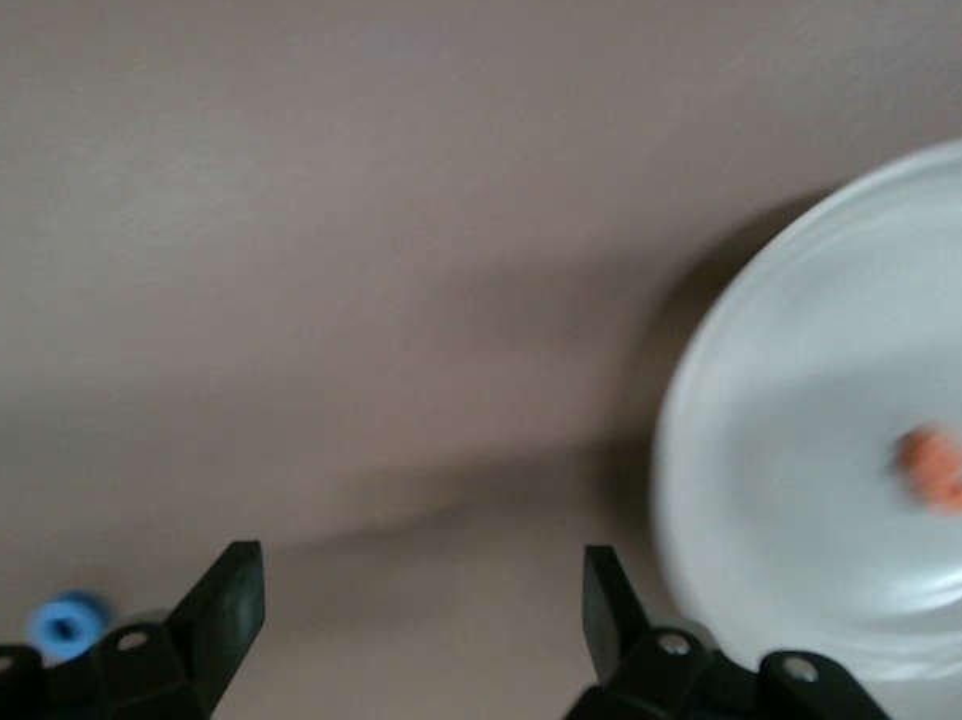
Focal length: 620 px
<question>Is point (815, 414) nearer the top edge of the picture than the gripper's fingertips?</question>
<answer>yes</answer>
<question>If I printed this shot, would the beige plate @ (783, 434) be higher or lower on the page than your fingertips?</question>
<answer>higher</answer>
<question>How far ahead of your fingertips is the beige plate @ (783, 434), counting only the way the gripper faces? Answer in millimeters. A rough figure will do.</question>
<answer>49 mm</answer>
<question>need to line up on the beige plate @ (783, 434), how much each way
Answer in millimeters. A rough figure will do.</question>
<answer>120 mm right, 22 mm up</answer>
